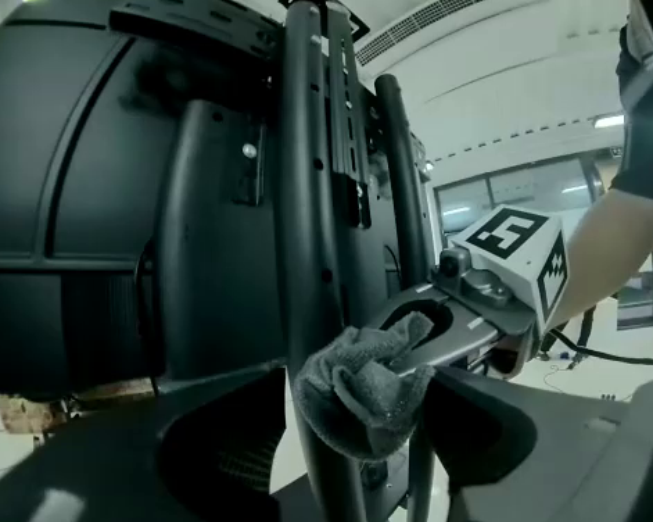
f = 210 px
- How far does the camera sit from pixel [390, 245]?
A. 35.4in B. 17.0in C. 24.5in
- B
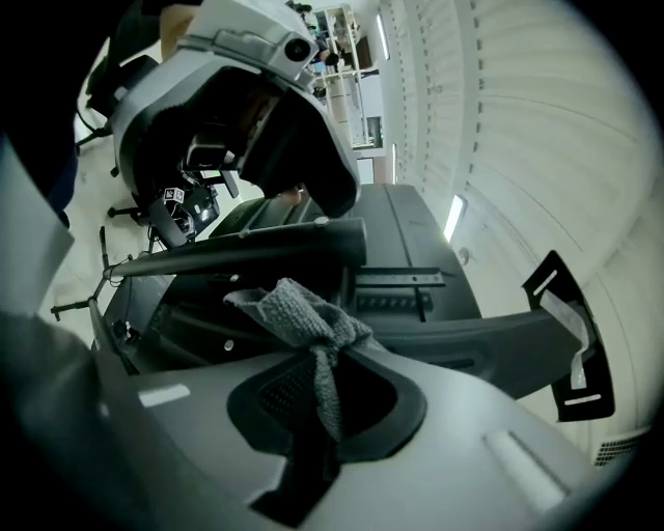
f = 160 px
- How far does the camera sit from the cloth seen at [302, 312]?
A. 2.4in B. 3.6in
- B
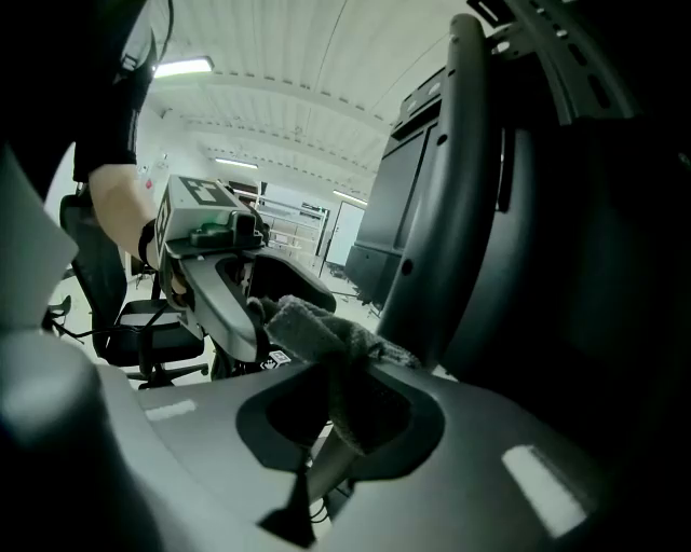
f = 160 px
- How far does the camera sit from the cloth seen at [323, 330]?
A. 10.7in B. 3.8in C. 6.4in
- B
